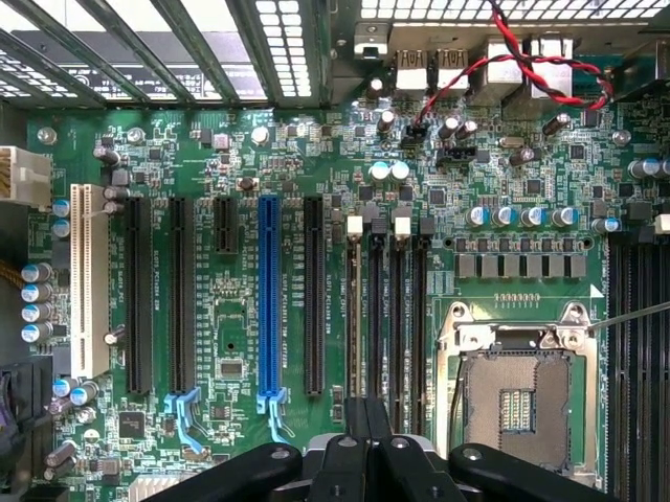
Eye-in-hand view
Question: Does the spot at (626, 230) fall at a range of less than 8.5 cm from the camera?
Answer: no

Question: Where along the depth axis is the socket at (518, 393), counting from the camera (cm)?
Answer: 19.5 cm

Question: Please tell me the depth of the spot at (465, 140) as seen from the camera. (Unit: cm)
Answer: 19.5 cm

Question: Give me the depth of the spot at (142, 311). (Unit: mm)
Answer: 191 mm

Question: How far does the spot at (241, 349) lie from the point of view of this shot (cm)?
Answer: 19.6 cm

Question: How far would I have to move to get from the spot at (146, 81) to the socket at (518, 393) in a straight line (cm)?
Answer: 23.3 cm

